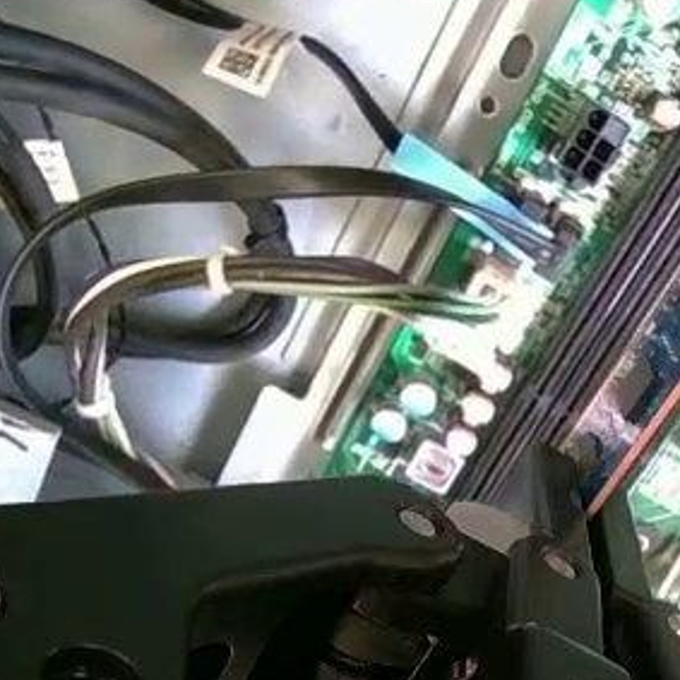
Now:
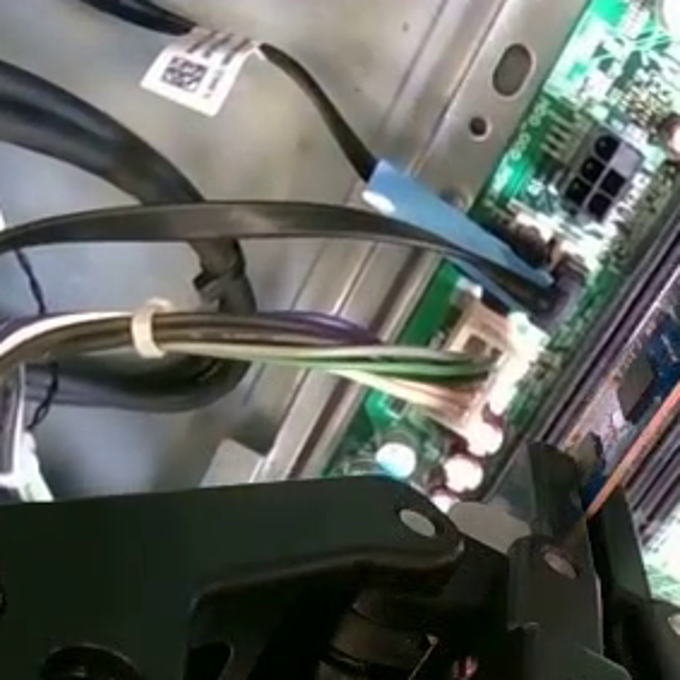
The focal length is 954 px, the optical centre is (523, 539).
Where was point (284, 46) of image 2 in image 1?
[322, 38]
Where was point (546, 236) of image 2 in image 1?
[547, 199]
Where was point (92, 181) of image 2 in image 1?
[161, 151]
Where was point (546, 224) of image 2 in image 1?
[547, 189]
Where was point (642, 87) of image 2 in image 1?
[628, 69]
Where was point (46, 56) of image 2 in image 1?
[116, 50]
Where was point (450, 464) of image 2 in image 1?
[466, 402]
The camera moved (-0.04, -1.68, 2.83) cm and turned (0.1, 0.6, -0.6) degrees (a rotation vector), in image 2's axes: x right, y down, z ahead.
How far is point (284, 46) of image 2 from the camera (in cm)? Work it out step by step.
Match in image 1: (322, 38)
Lens distortion: small
Corrected for the turn = (322, 38) rotated by (-0.1, -0.6, 0.6) degrees = (317, 37)
Shift in x = 317 - 284 = 33 px
Pixels from centre = 317 - 523 = -206 px
Depth = (focal length * move right - pixels from centre * move ahead) / shift = (954 * (-0.04) - (-206) * 2.83) / 33 = (-38.16 - (-582.98)) / 33 = 544.82 / 33 = 16.5 cm
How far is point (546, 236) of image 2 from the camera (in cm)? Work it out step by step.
Match in image 1: (547, 199)
Lens distortion: small
Corrected for the turn = (547, 199) rotated by (-0.1, -0.6, 0.6) degrees = (541, 201)
Shift in y = 201 - 236 = -35 px
Pixels from centre = 201 - 539 = -338 px
Depth = (focal length * move down - pixels from centre * move ahead) / shift = (954 * (-1.68) - (-338) * 2.83) / (-35) = (-1602.72 - (-956.54)) / (-35) = -646.18 / (-35) = 18.5 cm
